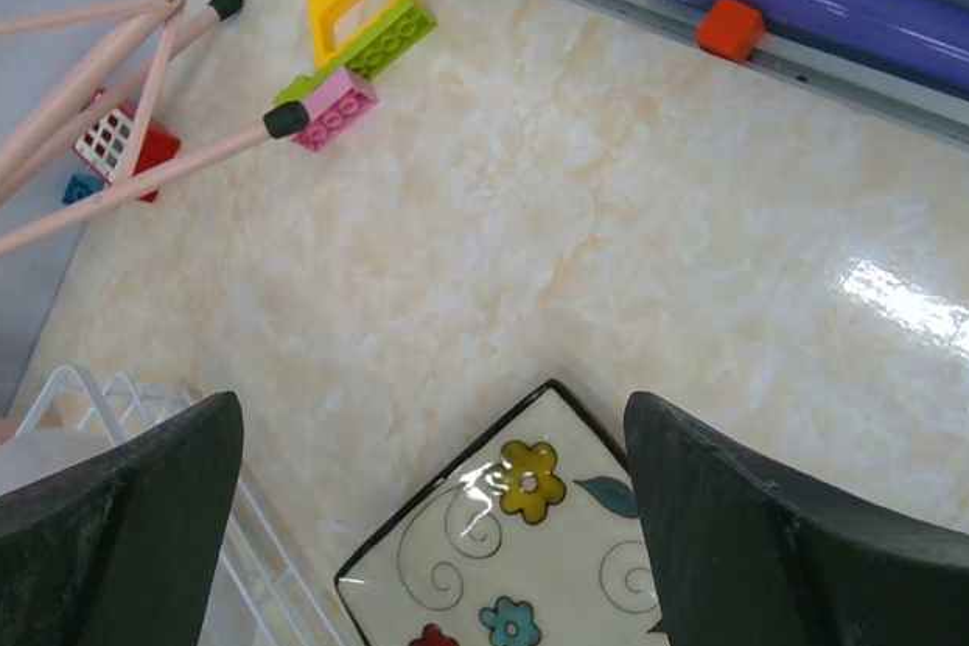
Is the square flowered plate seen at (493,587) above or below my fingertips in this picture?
The square flowered plate seen at (493,587) appears below the fingertips in the picture.
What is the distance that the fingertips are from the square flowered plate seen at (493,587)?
Around 11.5 in to the square flowered plate seen at (493,587).
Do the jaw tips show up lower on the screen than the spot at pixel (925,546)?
No.
